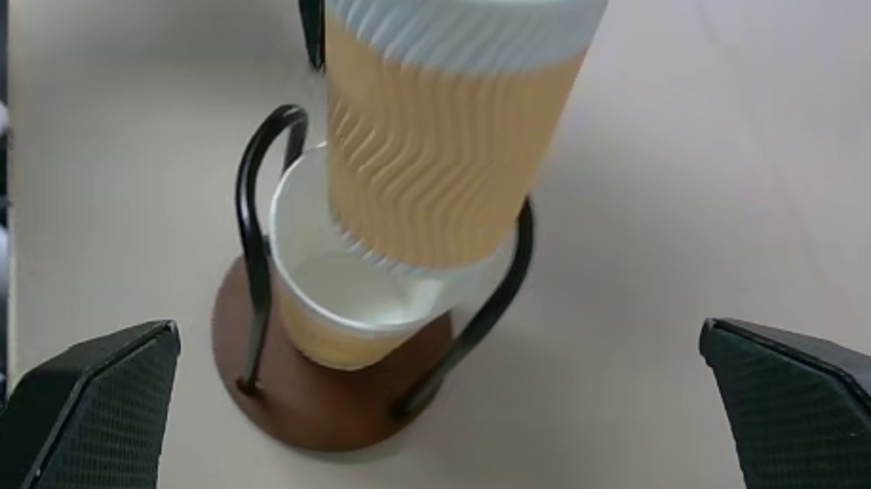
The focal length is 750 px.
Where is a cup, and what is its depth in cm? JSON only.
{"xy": [457, 56], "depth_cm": 15.4}
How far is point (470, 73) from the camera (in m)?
0.157
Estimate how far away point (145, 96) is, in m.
0.367
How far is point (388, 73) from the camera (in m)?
0.162
